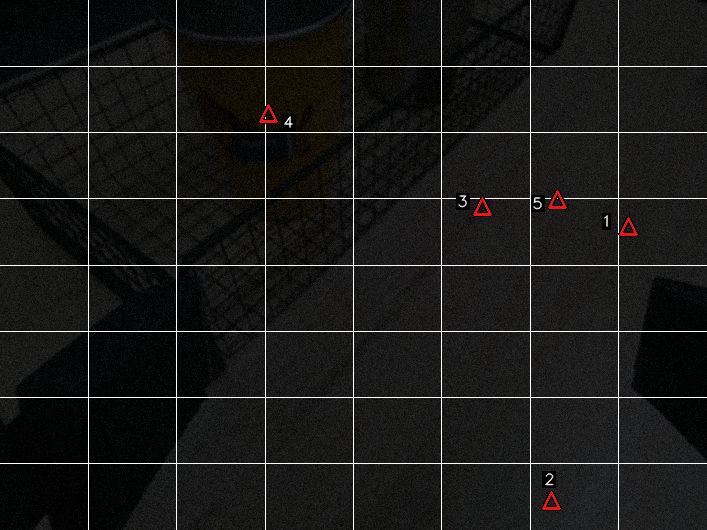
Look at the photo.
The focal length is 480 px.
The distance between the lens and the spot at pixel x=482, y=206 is 28.5 cm.
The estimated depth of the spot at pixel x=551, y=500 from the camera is 18.8 cm.
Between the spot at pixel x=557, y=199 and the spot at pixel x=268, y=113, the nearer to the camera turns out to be the spot at pixel x=268, y=113.
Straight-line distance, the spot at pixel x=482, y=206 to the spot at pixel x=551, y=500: 16.3 cm.
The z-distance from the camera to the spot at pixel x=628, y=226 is 27.4 cm.
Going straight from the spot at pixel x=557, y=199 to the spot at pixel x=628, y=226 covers 4.3 cm.
